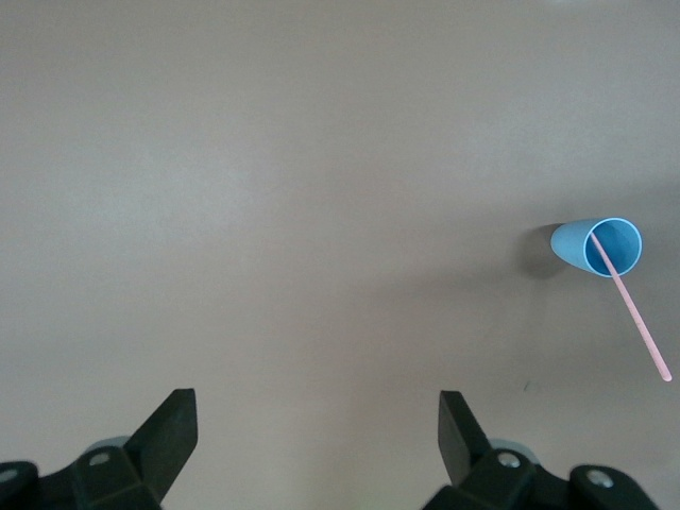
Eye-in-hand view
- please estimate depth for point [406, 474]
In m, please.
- Roughly 0.669 metres.
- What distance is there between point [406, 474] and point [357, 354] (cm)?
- Roughly 22.2 centimetres.
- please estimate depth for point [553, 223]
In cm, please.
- Approximately 62.3 centimetres.
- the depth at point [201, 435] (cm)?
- Approximately 64.5 centimetres.
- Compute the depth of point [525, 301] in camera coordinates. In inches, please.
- 25.1 inches or so.
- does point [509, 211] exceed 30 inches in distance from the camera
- No.
